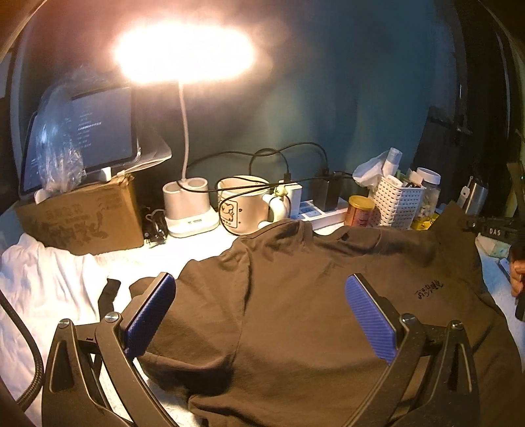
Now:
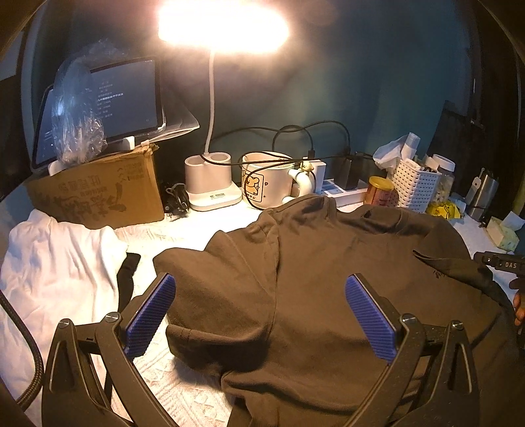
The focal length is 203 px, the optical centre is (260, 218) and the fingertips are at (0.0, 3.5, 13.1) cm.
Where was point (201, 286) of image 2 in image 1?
[169, 316]
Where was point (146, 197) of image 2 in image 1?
[125, 225]
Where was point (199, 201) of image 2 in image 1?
[178, 227]
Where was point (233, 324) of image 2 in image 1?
[198, 352]
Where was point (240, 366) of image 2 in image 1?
[205, 391]
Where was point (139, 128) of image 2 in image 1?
[116, 158]
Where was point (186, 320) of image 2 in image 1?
[158, 345]
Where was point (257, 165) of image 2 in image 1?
[231, 192]
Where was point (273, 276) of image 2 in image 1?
[241, 305]
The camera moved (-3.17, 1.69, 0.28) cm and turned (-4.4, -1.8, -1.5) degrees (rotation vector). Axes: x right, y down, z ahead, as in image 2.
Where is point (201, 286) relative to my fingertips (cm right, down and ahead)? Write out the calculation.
Match in image 1: (169, 316)
Lens distortion: too large to triangulate
Depth ≈ 18.2 cm
Right of the camera ≈ -5.7 cm
Down from the camera ≈ 6.6 cm
From the fingertips = (right, down, depth) - fingertips = (-5.7, 6.6, 18.2) - (0.0, 3.5, 13.1) = (-5.7, 3.1, 5.1) cm
If I closed now, would that point be between the fingertips? no
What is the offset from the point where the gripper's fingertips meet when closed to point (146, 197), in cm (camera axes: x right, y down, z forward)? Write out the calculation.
Match in image 1: (125, 225)
Lens distortion: too large to triangulate
Depth ≈ 27.2 cm
Right of the camera ≈ -17.4 cm
Down from the camera ≈ -3.2 cm
From the fingertips = (right, down, depth) - fingertips = (-17.4, -3.2, 27.2) - (0.0, 3.5, 13.1) = (-17.4, -6.7, 14.1) cm
If I closed now, would that point be between the fingertips? no
